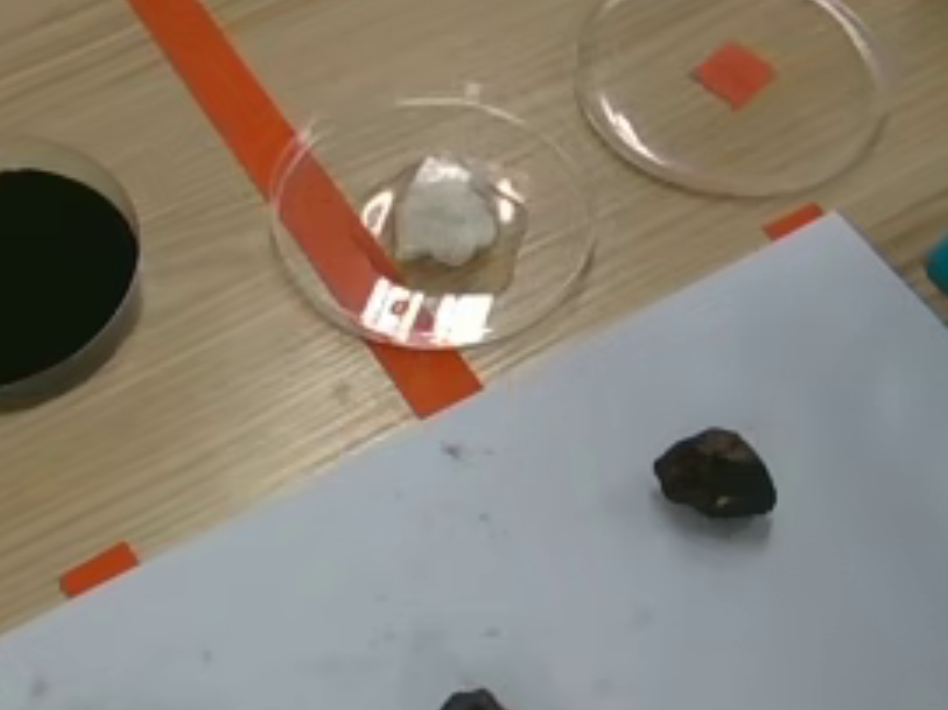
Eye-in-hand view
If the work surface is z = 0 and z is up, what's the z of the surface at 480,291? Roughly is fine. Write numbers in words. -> zero centimetres
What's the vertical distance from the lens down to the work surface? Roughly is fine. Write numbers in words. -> thirty-one centimetres
